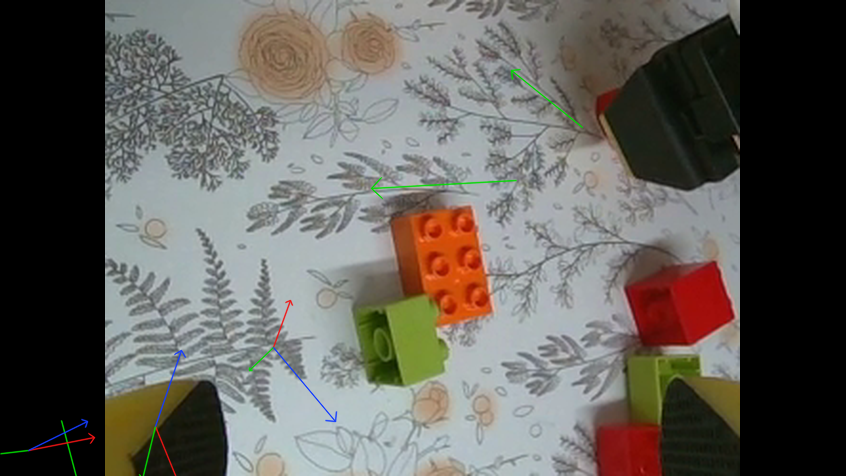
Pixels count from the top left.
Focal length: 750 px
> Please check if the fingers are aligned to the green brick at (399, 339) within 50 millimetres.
No.
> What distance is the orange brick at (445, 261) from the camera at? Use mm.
311 millimetres.
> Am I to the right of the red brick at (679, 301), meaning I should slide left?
No.
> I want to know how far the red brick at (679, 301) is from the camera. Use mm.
361 millimetres.
